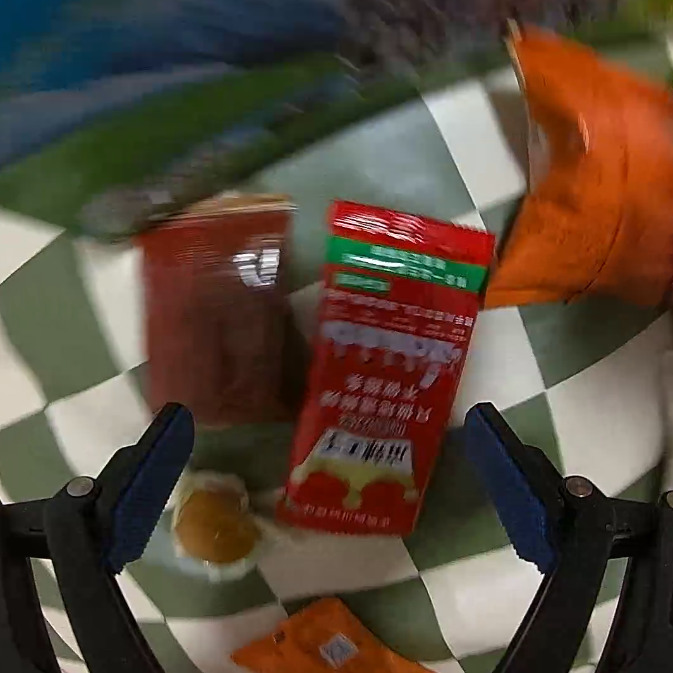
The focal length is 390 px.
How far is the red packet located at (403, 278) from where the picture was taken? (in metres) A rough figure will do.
Around 0.16 m.

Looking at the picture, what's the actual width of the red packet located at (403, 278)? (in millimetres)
Around 65 mm, I'd say.

